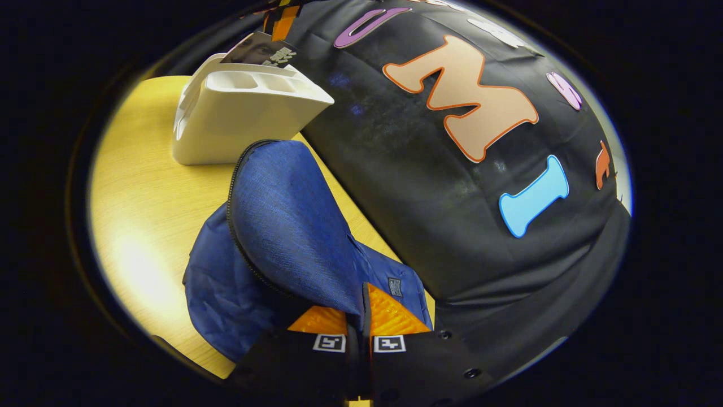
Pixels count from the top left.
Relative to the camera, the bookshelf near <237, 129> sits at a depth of 0.168 meters.
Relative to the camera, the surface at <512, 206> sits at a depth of 0.361 meters.
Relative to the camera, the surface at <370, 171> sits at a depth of 0.460 meters.
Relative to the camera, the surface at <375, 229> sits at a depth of 0.498 meters.
